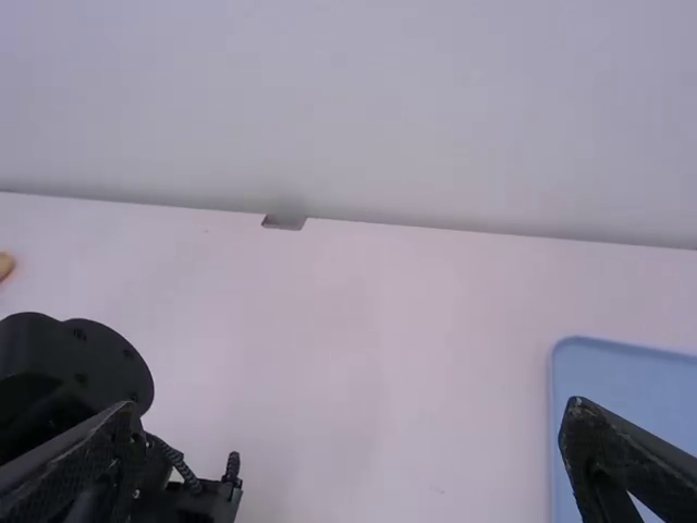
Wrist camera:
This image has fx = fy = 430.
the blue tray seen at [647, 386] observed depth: 16 inches
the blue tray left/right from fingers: 11 inches right
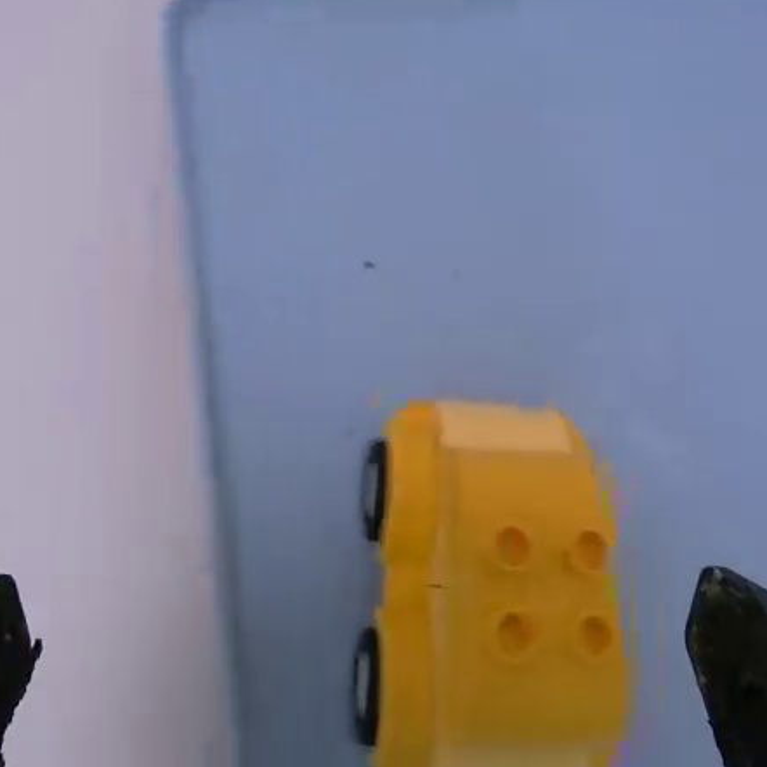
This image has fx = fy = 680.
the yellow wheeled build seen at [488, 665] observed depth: 5 inches
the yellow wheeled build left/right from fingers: 1 inch right
